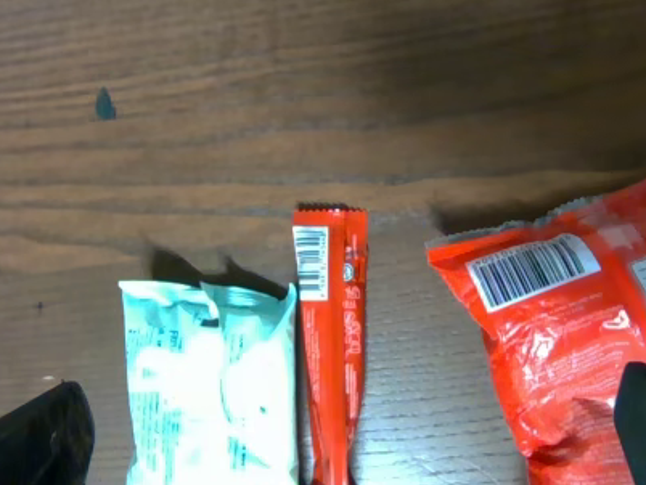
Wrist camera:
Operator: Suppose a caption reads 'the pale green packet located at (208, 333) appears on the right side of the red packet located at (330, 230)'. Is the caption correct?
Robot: no
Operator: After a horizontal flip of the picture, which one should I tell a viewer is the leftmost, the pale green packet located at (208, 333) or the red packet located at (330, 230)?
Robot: the red packet
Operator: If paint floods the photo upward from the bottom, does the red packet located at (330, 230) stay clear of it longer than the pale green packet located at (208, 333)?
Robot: yes
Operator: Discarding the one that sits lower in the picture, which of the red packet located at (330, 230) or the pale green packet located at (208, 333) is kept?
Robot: the red packet
